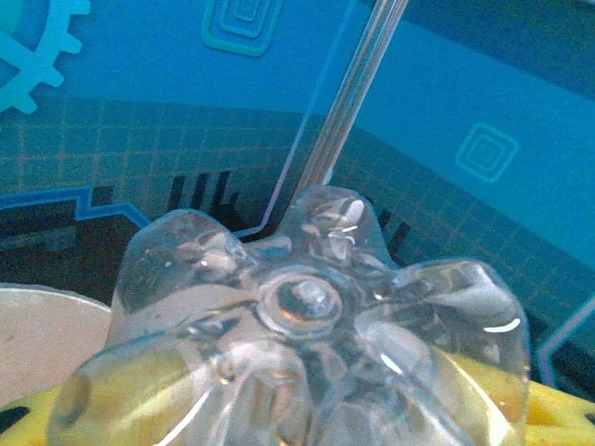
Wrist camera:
Q: Work out how far the point at column 153, row 153 is from the camera's viewpoint. Reply in plain English.
A: The point at column 153, row 153 lies at roughly 50.1 centimetres from the camera.
Q: Work out how far the point at column 515, row 116 is from the camera's viewpoint. Reply in plain English.
A: The point at column 515, row 116 lies at roughly 56.7 centimetres from the camera.
Q: Work out how far the point at column 113, row 196 is from the camera's viewpoint. Reply in plain English.
A: The point at column 113, row 196 lies at roughly 49.4 centimetres from the camera.
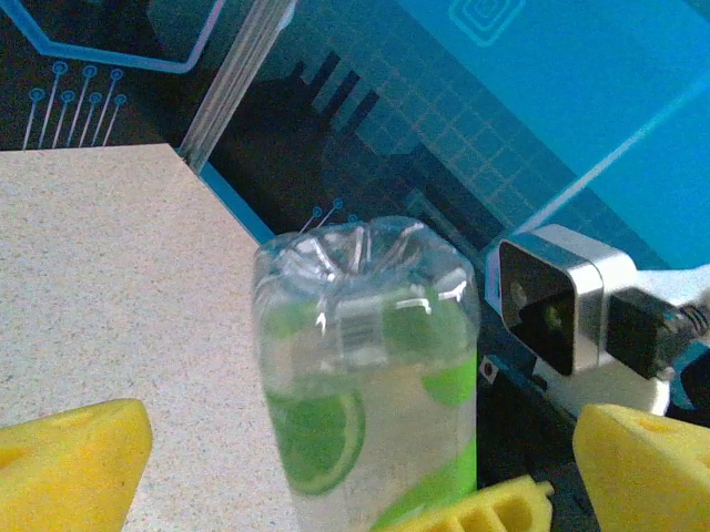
Q: Work out how far the point at column 421, row 479 is from the camera's viewpoint. Reply in plain English.
A: The point at column 421, row 479 lies at roughly 11.8 centimetres from the camera.
Q: Work out how far the point at column 70, row 166 is from the camera's viewpoint. Reply in plain English.
A: The point at column 70, row 166 lies at roughly 58.4 centimetres from the camera.
Q: Work out how far the point at column 375, row 53 is from the camera's viewpoint. Reply in plain English.
A: The point at column 375, row 53 lies at roughly 61.3 centimetres from the camera.
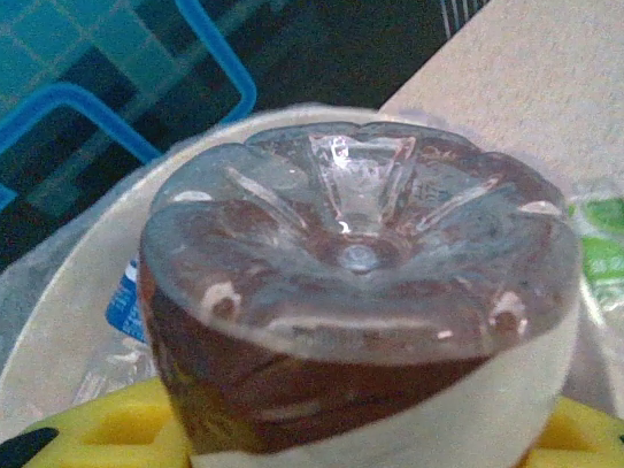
Q: Work out how far the point at column 100, row 242 is from the camera's viewpoint. Reply in plain English.
A: The point at column 100, row 242 lies at roughly 24.0 centimetres from the camera.
Q: Work out how far the point at column 85, row 375 is from the camera's viewpoint. Reply in plain English.
A: The point at column 85, row 375 lies at roughly 21.4 centimetres from the camera.
Q: Work out how far the point at column 106, row 252 is from the camera's viewpoint. Reply in plain English.
A: The point at column 106, row 252 lies at roughly 24.3 centimetres from the camera.
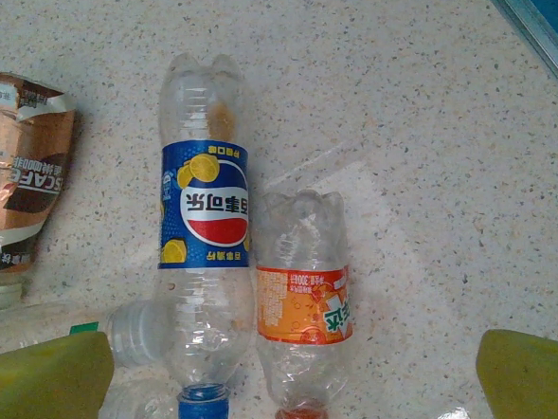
Q: Work out how far the point at column 217, row 202 is from the camera's viewpoint. Reply in plain English.
A: The point at column 217, row 202 lies at roughly 22.2 centimetres from the camera.
Q: Work out how far the point at column 418, row 321 is from the camera's viewpoint. Reply in plain English.
A: The point at column 418, row 321 lies at roughly 24.3 centimetres from the camera.
Q: Work out how far the point at column 488, row 242 is from the camera's viewpoint. Reply in plain English.
A: The point at column 488, row 242 lies at roughly 24.5 centimetres from the camera.
